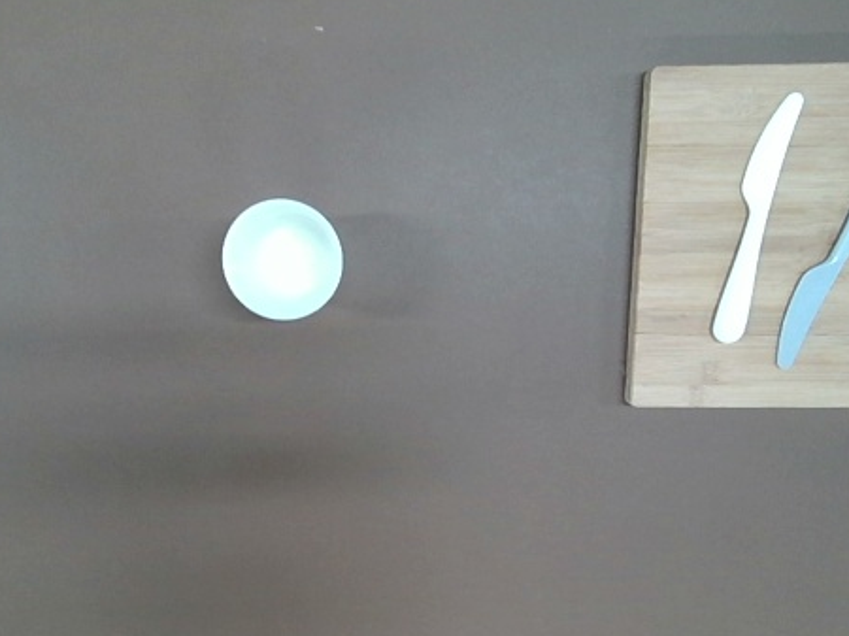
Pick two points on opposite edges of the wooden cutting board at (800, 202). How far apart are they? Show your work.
True size ≈ 23.6 cm
Opposite edges: (800, 66), (800, 404)
Apparent size = 404 − 66 = 338 px
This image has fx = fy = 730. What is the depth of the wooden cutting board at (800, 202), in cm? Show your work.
Depth = focal length × true size / apparent size = 730 × 23.6 / 338 = 51.0 cm
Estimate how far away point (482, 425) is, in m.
0.56
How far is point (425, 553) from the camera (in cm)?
58.6
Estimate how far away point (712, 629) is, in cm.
59.1
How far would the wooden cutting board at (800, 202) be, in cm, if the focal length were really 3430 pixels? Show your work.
Depth = focal length × true size / apparent size = 3430 × 23.6 / 338 = 239.5 cm
